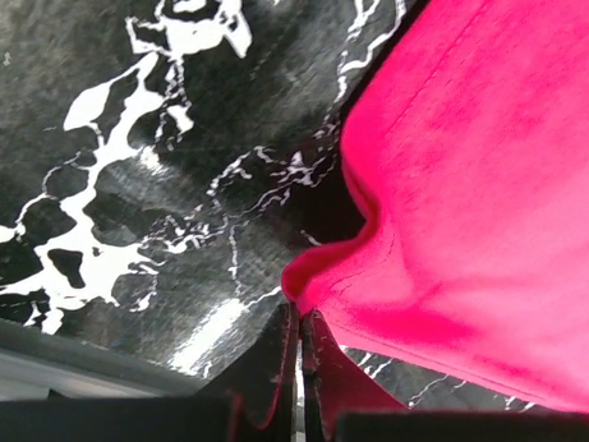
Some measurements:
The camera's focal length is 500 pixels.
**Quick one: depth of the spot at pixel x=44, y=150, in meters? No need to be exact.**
Approx. 0.13 meters.

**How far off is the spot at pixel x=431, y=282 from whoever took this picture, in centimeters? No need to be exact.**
Approx. 18 centimeters.

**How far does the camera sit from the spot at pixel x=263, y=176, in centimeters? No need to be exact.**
Approx. 15 centimeters.

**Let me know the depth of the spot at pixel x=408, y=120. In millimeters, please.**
Approx. 145 millimeters.

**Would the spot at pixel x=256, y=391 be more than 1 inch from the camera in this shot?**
Yes.

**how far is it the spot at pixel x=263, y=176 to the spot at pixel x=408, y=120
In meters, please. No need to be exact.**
Approx. 0.05 meters.

